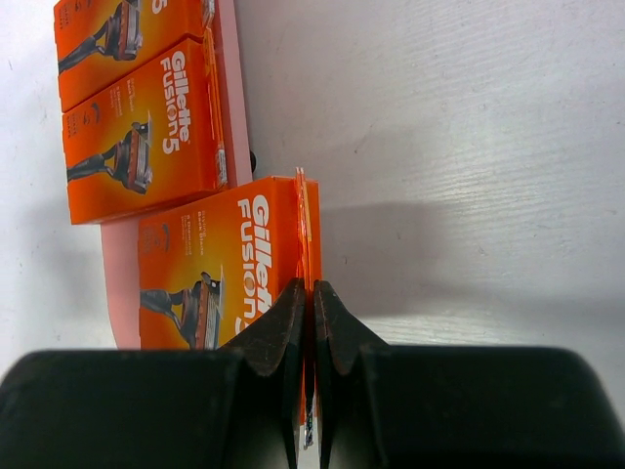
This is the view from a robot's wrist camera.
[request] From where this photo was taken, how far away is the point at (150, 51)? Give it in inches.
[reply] about 10.3 in
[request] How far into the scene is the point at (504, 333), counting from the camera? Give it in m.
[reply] about 0.192 m
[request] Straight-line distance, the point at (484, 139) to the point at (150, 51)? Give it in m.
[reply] about 0.223 m
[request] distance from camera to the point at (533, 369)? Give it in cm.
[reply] about 3.2 cm
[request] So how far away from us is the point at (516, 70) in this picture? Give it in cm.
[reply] about 18.7 cm
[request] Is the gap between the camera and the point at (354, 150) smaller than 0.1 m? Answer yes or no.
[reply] no
